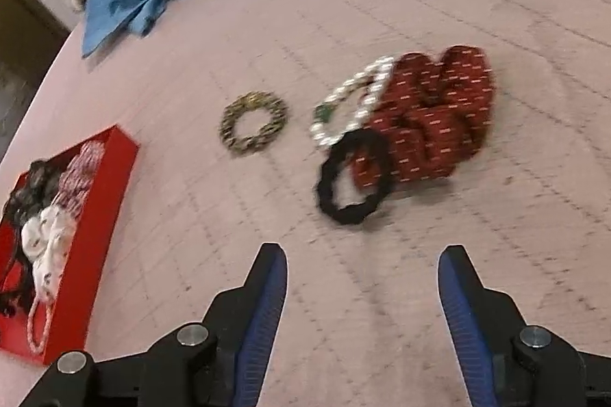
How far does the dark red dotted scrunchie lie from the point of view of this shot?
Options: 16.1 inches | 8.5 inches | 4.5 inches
8.5 inches
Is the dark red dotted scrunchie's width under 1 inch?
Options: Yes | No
No
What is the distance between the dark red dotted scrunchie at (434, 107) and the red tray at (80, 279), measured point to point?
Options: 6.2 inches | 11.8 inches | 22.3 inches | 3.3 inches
11.8 inches
